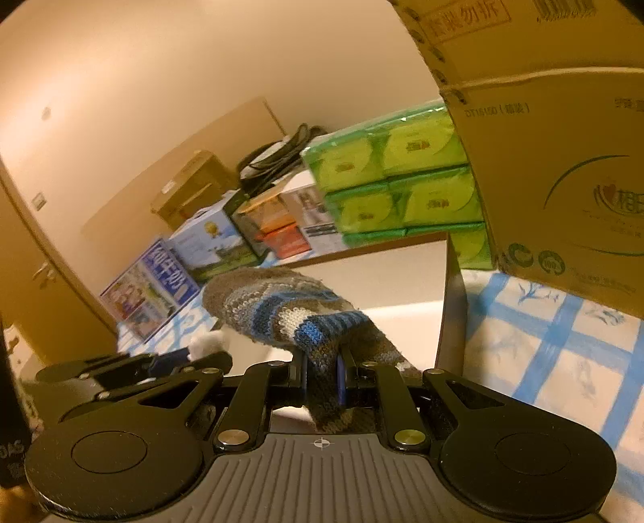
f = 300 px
Input: Give an estimate of the distance between pixel (545, 260) and the grey-and-blue knitted sock at (281, 305). In centimetres, please. No need to be exact. Digits only.
Output: 34
Input: pixel (360, 171) further from lens than the grey-and-blue knitted sock at (281, 305)
(yes/no)
Output: yes
Input: Pixel (492, 387) — depth? In centimetres, please. No need to be exact. Digits only.
Output: 27
Input: For this photo, is pixel (376, 276) or pixel (489, 179) closer to the camera?
Output: pixel (489, 179)
